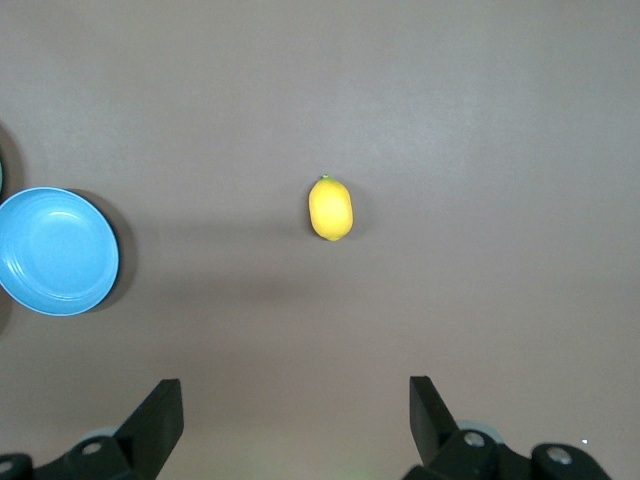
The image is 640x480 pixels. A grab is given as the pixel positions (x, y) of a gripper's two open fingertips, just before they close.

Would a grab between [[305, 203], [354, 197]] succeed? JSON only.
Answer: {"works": true}

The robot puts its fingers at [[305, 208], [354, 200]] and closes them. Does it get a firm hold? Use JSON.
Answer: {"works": true}

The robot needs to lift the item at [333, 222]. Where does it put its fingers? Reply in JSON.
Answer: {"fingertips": [[303, 208], [358, 207]]}

